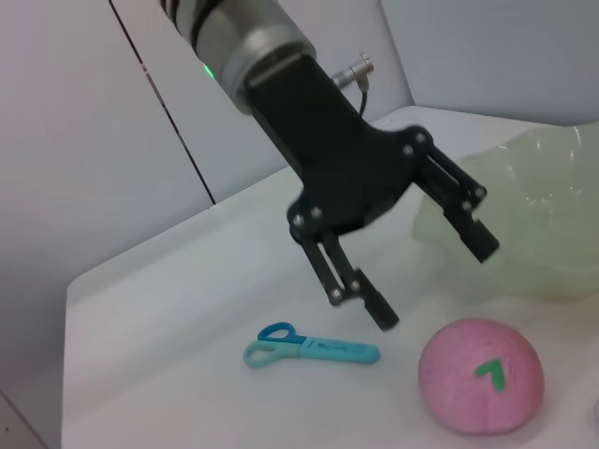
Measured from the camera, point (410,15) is 81.4 cm away.
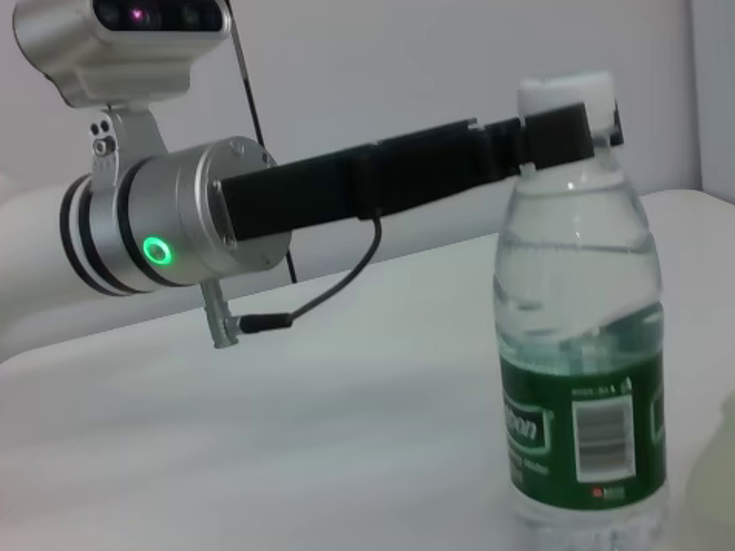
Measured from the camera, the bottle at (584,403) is 31.9 cm away.
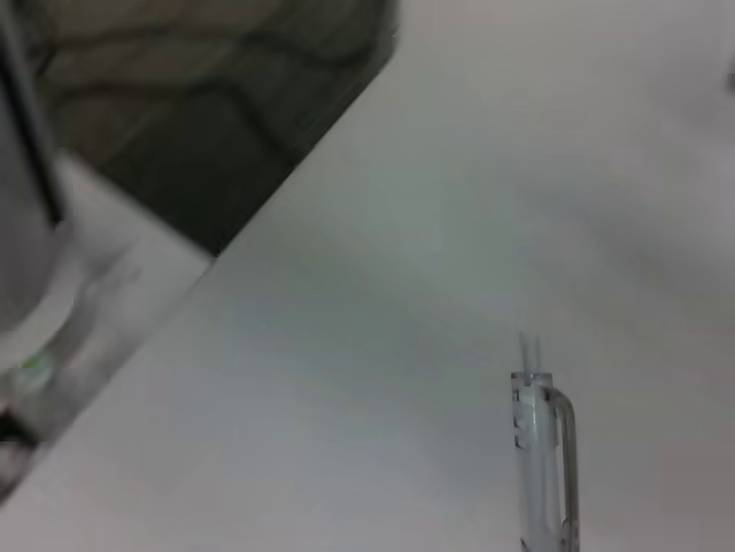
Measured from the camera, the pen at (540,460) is 30.8 cm away.
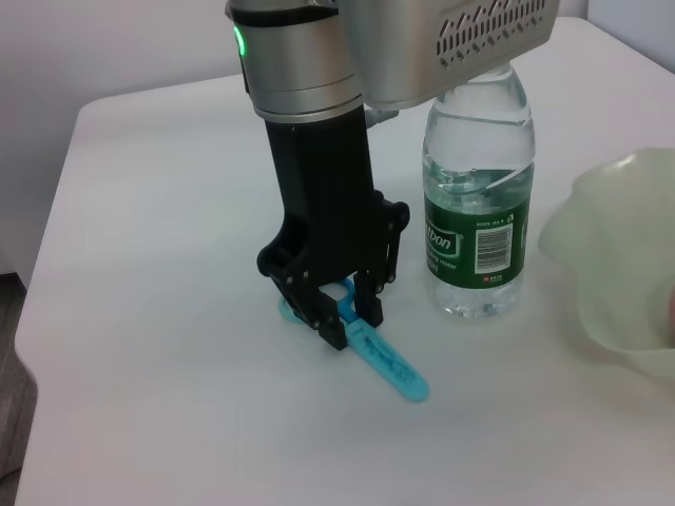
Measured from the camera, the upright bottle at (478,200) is 33.8 cm away.
